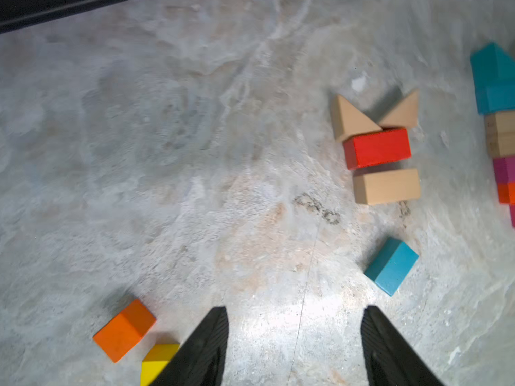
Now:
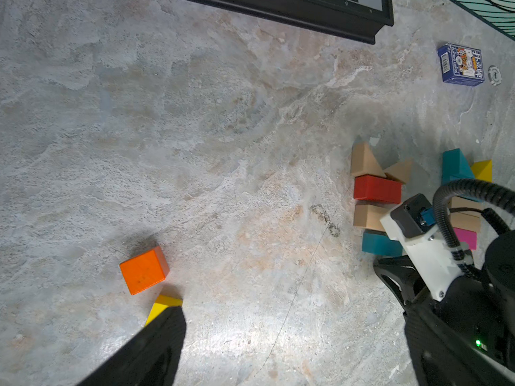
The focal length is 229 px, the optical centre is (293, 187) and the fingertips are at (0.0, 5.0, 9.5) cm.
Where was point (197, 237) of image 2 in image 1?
[173, 277]
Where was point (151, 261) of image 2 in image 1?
[121, 324]
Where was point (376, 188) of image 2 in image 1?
[370, 149]
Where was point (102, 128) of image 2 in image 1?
[40, 201]
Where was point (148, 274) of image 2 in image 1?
[123, 338]
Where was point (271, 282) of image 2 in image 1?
[270, 299]
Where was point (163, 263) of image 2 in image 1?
[144, 316]
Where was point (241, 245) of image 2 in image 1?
[223, 270]
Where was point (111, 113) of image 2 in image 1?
[43, 182]
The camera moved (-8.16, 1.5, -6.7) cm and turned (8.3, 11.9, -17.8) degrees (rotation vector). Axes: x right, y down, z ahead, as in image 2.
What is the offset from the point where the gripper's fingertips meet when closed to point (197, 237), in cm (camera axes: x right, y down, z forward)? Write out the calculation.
Same point in image 1: (173, 277)
Lens distortion: small
Without the rotation = (173, 277) rotated by (-8.3, -11.9, 17.8) degrees = (59, 276)
Shift in x = 59 - 197 = -138 px
Pixels from centre = 59 - 293 = -234 px
Depth = (focal length * move right - pixels from centre * move ahead) / shift = (229 * (-8.16) - (-234) * (-6.7)) / (-138) = (-1868.64 - 1567.8) / (-138) = -3436.44 / (-138) = 24.9 cm
Right of the camera ≈ -10.4 cm
Down from the camera ≈ 5.1 cm
From the fingertips = (right, down, depth) - fingertips = (-10.4, 5.1, 24.9) - (0.0, 5.0, 9.5) = (-10.4, 0.1, 15.4) cm
Between the fingers? no
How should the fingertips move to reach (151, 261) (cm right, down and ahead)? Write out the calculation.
Same point in image 1: (121, 324)
Lens distortion: small
Without the rotation = (121, 324) rotated by (-8.3, -11.9, 17.8) degrees = (-51, 323)
Shift in x = -51 - 151 = -202 px
Pixels from centre = -51 - 293 = -344 px
Depth = (focal length * move right - pixels from centre * move ahead) / shift = (229 * (-8.16) - (-344) * (-6.7)) / (-202) = (-1868.64 - 2304.8) / (-202) = -4173.44 / (-202) = 20.7 cm
Right of the camera ≈ -12.8 cm
Down from the camera ≈ 6.2 cm
From the fingertips = (right, down, depth) - fingertips = (-12.8, 6.2, 20.7) - (0.0, 5.0, 9.5) = (-12.8, 1.2, 11.2) cm
Between the fingers? no
